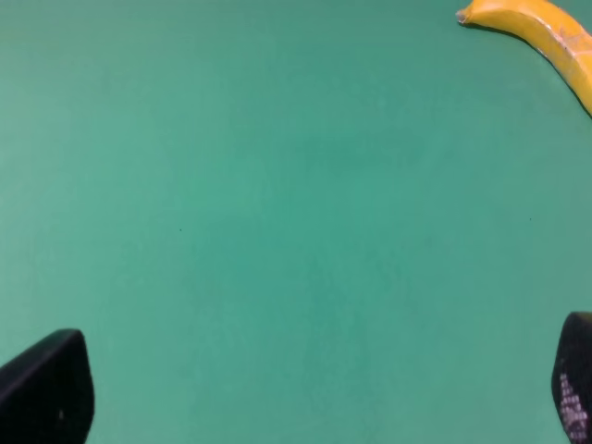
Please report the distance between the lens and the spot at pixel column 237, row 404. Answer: 33.9 centimeters
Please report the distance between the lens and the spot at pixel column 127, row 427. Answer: 32.9 centimeters
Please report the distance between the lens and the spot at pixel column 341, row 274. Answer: 38.8 centimeters
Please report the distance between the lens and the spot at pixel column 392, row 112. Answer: 47.0 centimeters
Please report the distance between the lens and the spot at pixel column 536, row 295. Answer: 38.6 centimeters
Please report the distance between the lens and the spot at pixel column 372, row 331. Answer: 36.7 centimeters
